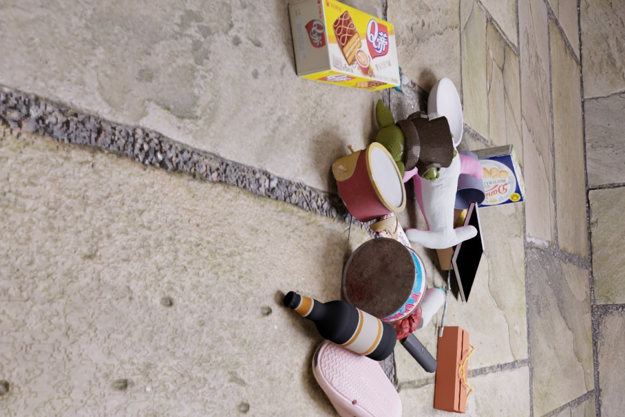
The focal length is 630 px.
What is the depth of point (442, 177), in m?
1.198
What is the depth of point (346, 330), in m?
0.883
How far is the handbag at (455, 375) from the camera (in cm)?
135.4
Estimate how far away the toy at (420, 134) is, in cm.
114.0
